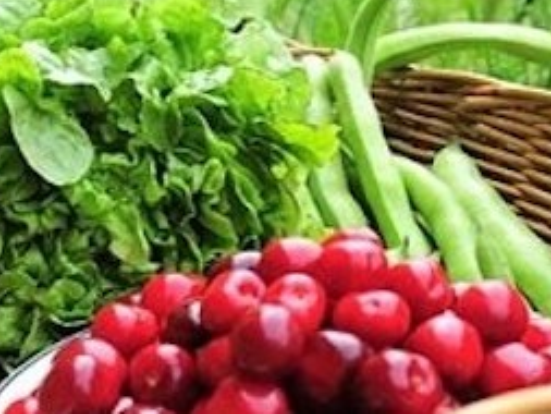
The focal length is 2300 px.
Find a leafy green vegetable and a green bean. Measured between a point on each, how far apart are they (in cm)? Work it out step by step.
Leafy green vegetable: at (55, 157), depth ≈ 104.7 cm
Green bean: at (373, 157), depth ≈ 120.0 cm
Difference across the image ≈ 14.9 cm
Depth difference = 120.0 - 104.7 = 15.3 cm
Straight-line distance = sqrt(difference across the image^2 + depth difference^2) = sqrt(14.9^2 + 15.3^2) = 21.4 cm
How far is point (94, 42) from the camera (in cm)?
111.0
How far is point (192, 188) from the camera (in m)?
1.07
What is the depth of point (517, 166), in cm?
126.9
